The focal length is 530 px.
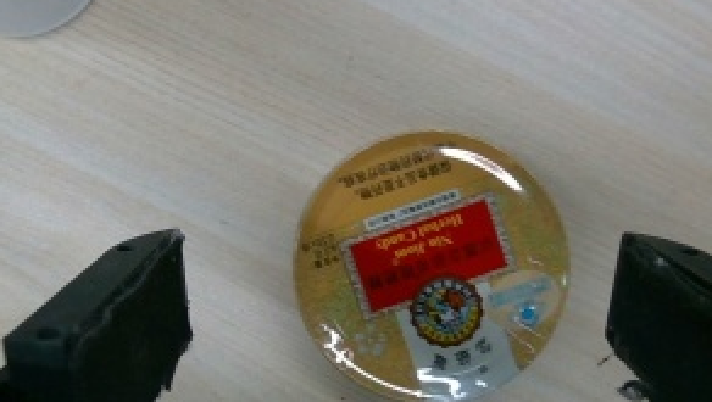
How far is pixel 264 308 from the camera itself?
0.513 feet

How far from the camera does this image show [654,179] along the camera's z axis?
6.21 inches

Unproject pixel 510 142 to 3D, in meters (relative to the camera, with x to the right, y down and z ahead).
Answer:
(0.046, -0.017, 0.158)

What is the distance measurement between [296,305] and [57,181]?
8.1 centimetres

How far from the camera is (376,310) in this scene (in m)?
0.134

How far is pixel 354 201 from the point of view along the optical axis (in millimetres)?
135

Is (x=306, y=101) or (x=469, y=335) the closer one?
(x=469, y=335)

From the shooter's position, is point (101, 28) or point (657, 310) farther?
point (101, 28)

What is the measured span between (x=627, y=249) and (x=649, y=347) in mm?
16

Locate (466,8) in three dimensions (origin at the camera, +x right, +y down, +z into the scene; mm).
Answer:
(33, -56, 159)

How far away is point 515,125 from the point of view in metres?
0.158

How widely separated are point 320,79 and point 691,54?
0.359ft

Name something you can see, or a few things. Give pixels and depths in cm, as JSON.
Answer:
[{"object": "tin", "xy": [430, 266], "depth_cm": 13.4}]

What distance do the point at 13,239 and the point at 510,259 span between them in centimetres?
14.4

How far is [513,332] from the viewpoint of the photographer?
13.4cm

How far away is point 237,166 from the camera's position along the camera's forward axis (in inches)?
6.20

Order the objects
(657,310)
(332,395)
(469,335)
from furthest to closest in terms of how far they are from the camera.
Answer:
(332,395) → (469,335) → (657,310)

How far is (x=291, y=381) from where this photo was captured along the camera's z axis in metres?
0.156
